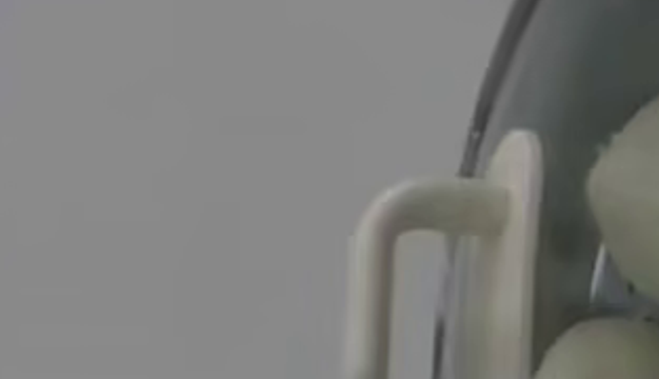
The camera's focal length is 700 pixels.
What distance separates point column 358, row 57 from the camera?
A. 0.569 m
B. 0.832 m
A
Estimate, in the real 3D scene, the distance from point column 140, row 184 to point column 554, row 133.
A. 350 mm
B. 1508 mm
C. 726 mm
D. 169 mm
A
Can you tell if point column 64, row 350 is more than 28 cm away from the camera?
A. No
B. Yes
B
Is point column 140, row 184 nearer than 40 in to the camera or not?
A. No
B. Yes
B
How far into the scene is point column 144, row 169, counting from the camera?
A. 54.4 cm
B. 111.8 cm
A
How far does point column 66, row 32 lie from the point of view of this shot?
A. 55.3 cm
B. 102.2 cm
A
